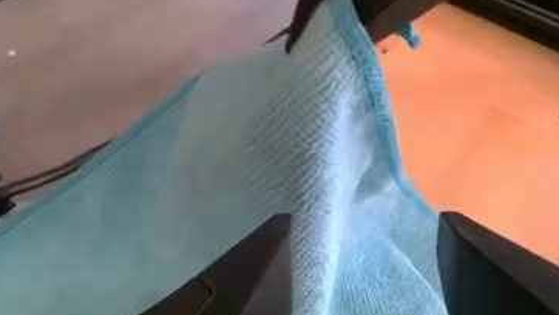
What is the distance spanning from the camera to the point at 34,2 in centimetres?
176.3

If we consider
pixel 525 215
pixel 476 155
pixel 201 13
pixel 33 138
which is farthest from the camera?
pixel 201 13

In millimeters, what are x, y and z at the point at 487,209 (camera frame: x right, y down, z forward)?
(122, 30, 286)

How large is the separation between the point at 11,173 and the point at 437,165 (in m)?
1.208

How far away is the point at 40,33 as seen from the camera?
5.423 ft

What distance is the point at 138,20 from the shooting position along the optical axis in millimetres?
1756

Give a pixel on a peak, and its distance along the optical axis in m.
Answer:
(348, 16), 0.139 m

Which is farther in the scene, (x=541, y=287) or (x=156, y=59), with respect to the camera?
(x=156, y=59)

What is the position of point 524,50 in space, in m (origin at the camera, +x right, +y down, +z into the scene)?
(0.205, -0.090, 0.402)

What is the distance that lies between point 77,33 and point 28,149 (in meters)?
0.526

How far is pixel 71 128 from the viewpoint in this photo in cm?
138.5

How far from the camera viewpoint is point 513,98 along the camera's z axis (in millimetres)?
358

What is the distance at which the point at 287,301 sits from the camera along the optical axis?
0.316 feet

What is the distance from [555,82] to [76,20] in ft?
5.454

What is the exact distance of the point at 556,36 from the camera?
400 millimetres

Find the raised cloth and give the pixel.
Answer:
(338, 178)

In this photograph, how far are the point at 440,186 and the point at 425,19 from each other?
0.184 m

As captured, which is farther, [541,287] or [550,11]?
[550,11]

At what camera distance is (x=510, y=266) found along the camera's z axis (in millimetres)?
75
